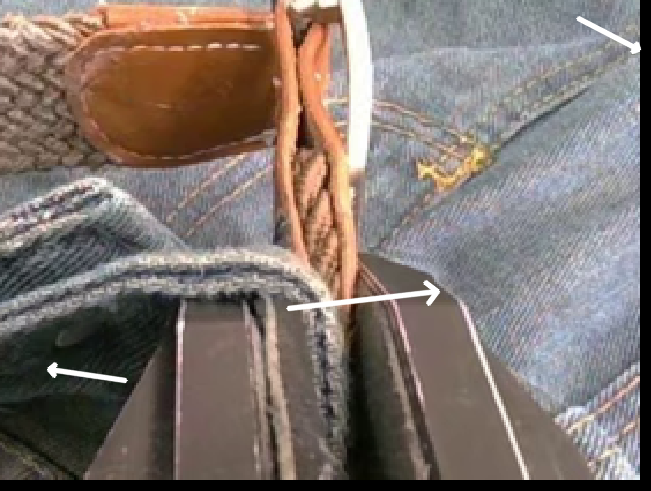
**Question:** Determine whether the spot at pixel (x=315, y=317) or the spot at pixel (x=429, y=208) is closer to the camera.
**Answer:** The spot at pixel (x=315, y=317)

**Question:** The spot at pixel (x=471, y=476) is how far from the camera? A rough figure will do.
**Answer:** 60 millimetres

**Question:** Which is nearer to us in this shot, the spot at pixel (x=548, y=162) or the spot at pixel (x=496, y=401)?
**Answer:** The spot at pixel (x=496, y=401)

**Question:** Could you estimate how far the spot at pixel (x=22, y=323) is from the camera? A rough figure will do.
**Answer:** 83 millimetres

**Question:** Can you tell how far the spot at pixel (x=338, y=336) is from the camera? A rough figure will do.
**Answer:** 76 millimetres

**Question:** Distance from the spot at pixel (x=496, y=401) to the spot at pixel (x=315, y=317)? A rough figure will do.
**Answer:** 18 millimetres

